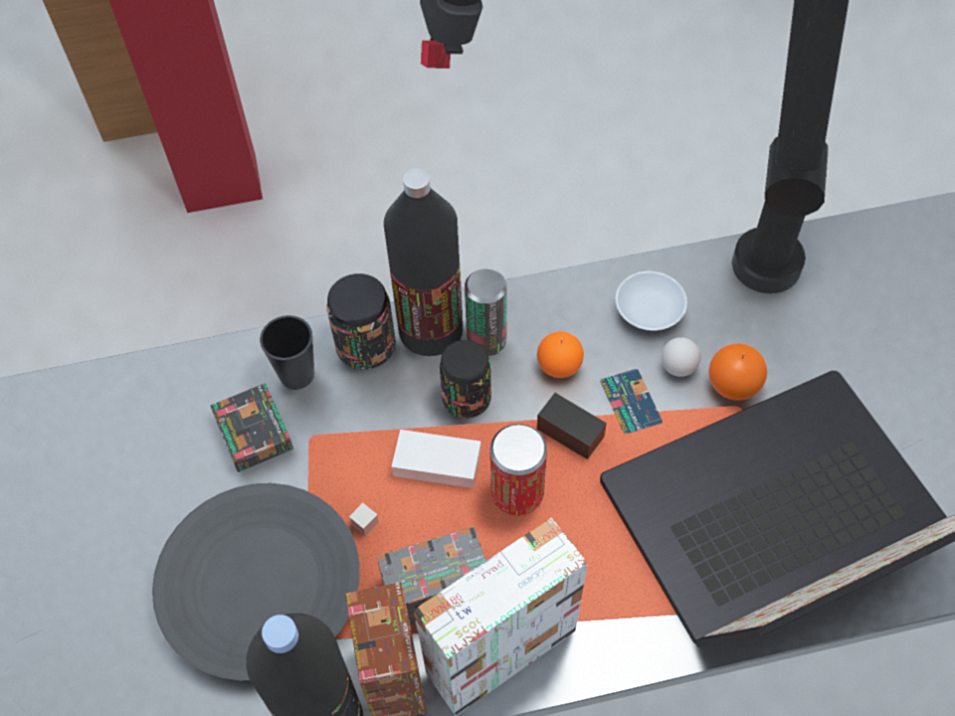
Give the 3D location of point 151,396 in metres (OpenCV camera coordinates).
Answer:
(-0.428, 0.050, 1.524)

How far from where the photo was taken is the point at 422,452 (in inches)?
56.73

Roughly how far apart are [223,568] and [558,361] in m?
0.487

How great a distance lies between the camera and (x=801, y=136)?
4.440 ft

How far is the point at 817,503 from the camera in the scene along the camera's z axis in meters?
1.411

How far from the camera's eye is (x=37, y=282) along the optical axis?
8.777 ft

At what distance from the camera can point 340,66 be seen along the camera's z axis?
3.020m

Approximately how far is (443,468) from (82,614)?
46.0 cm

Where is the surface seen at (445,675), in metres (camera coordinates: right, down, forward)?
(-0.033, 0.327, 1.196)

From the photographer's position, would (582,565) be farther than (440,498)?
No

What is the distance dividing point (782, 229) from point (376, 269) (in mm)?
1335

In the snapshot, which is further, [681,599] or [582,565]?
[681,599]

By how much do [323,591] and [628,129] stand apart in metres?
1.822

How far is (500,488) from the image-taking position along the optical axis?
137.2cm

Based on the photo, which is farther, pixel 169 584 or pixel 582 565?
pixel 169 584

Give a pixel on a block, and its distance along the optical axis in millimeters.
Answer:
(437, 458), 1436 millimeters

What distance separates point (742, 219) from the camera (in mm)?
2735

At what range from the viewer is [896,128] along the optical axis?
113.12 inches

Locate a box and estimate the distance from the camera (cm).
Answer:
[252, 427], 146.5 cm
